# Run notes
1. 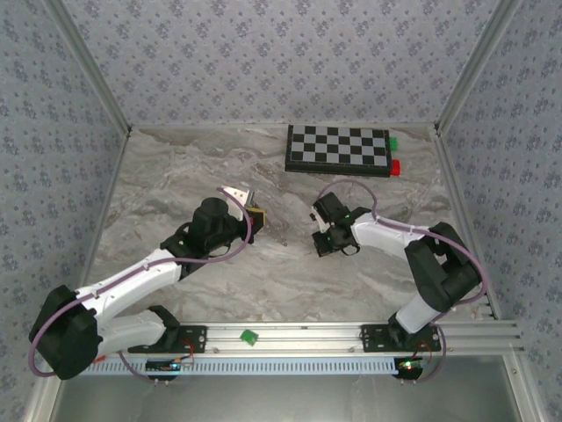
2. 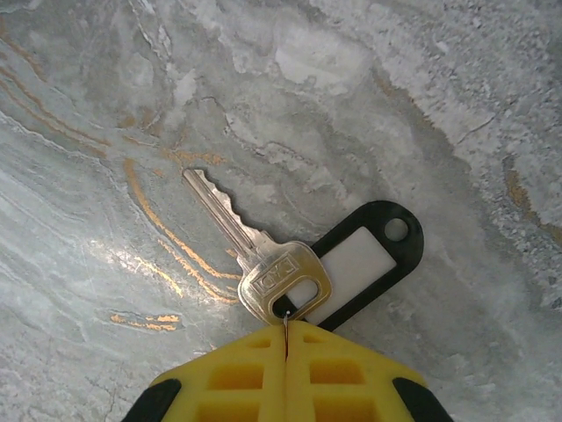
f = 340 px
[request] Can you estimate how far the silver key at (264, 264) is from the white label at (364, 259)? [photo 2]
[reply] 2.9cm.
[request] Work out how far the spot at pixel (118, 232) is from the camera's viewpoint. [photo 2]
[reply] 10.3cm.
